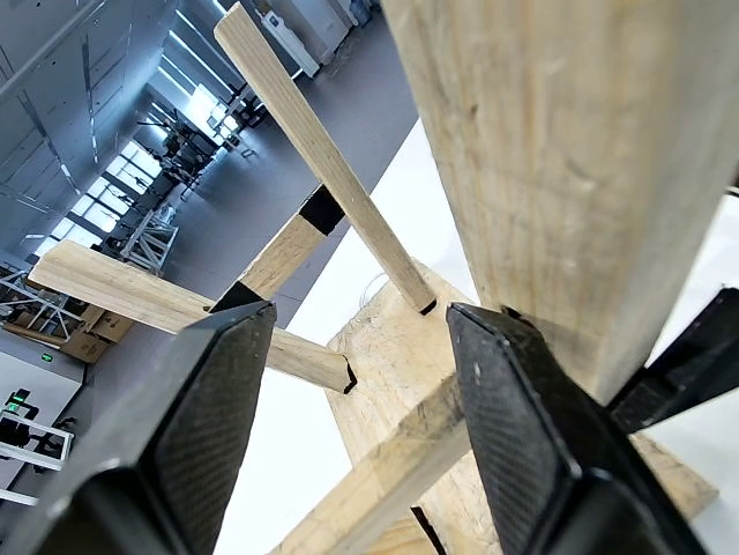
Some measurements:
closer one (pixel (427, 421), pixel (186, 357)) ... Pixel (186, 357)
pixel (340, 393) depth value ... 29.3 cm
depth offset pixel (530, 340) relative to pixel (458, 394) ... -3.0 cm
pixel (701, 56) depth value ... 3.8 cm
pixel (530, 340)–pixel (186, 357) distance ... 6.5 cm
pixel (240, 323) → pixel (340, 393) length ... 22.7 cm
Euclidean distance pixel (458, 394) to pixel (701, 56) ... 8.1 cm
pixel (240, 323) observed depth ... 7.9 cm
